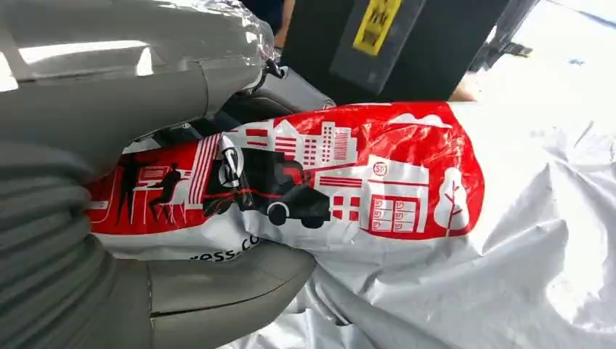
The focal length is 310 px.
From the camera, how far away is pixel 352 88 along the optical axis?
0.225 m

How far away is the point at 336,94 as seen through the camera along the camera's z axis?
0.234 meters
